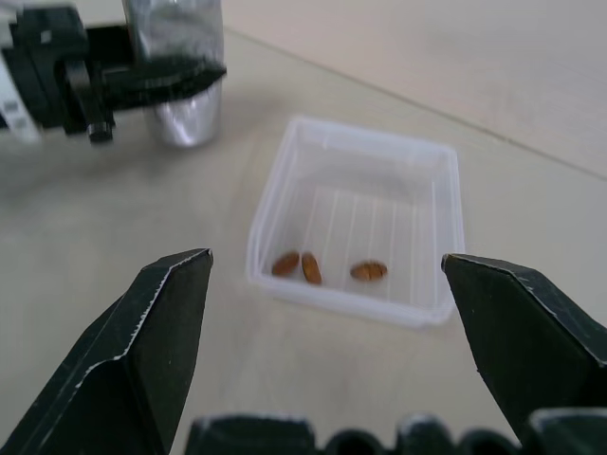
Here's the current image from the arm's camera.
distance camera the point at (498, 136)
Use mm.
Roughly 333 mm.

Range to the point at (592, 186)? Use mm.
Depth: 299 mm.

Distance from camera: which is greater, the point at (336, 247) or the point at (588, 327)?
Probably the point at (336, 247).

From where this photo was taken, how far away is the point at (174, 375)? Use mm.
Depth: 73 mm.

